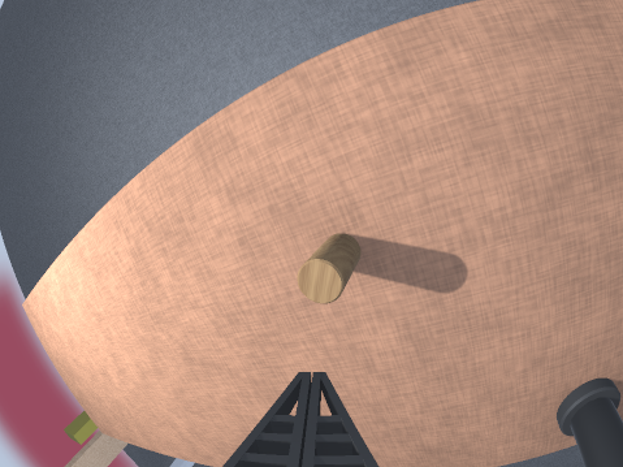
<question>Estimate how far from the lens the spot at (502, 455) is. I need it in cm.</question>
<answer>I'd say 27.4 centimeters.</answer>
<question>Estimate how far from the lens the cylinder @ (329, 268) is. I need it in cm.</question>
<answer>I'd say 20.4 centimeters.</answer>
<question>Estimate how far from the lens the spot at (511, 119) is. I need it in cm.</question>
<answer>I'd say 19.4 centimeters.</answer>
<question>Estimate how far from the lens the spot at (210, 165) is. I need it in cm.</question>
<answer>I'd say 29.4 centimeters.</answer>
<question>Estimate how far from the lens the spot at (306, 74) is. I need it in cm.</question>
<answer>I'd say 24.0 centimeters.</answer>
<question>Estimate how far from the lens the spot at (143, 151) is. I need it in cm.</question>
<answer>I'd say 130.5 centimeters.</answer>
